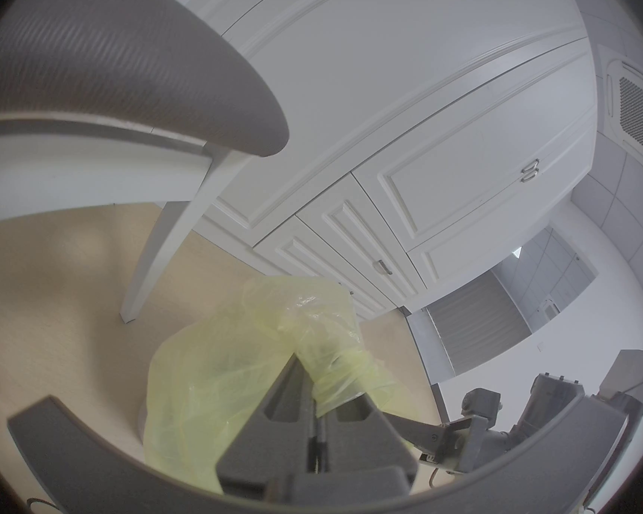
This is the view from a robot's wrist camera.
Assess if point (476, 291) is at a larger distance from the camera than point (405, 80).
Options: Yes | No
Yes
Do you think point (361, 144) or point (452, 302) is closer to the camera?
Options: point (452, 302) | point (361, 144)
point (361, 144)
What depth would a depth sensor at the camera report for point (371, 167)?
Options: 17.3 in | 9.1 in
17.3 in
How far back from the lens is point (316, 265)?
Options: 26.4 in | 48.6 in
26.4 in
How far into the scene is point (151, 224), counting from the camera?
Options: 15.7 in | 22.3 in
15.7 in
how far point (371, 167) from point (151, 224)
Options: 47.4 in | 23.0 in
23.0 in
